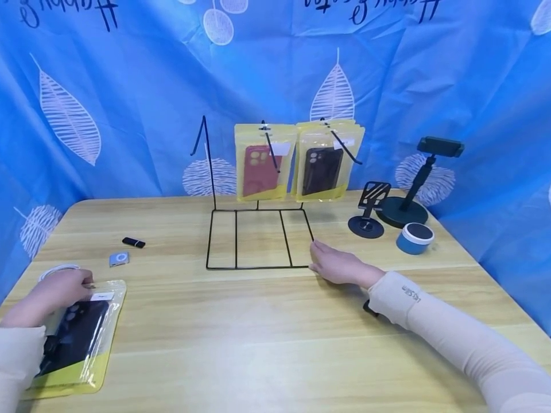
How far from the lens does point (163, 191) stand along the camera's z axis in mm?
755

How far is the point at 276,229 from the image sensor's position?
0.691 meters

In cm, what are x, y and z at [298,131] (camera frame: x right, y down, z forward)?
(4.3, -16.1, 52.1)

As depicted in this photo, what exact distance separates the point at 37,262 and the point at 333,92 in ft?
2.650

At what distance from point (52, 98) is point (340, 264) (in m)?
0.715

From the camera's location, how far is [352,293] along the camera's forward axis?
555 mm

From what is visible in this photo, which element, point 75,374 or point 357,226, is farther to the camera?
point 357,226

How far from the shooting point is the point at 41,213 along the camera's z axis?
58.9cm

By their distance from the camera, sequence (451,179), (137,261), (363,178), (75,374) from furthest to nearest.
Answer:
(363,178), (451,179), (137,261), (75,374)

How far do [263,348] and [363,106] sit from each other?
0.633m

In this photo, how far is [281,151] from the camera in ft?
1.793

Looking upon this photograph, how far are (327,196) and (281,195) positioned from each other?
0.361 feet

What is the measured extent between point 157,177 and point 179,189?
75mm

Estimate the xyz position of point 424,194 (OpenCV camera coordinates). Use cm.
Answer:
(43.5, -4.1, 83.1)

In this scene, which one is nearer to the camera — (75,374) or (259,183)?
(75,374)

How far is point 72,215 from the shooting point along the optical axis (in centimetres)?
67.1

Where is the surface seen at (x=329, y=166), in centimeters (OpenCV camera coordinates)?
(11.4, -9.4, 58.3)

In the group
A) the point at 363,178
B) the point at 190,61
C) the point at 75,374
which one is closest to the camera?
the point at 75,374

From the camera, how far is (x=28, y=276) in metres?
0.509

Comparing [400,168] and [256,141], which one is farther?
[400,168]

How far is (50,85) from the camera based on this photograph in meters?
0.515

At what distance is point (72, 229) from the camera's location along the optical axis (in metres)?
0.631

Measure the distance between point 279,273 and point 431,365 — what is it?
0.302 meters
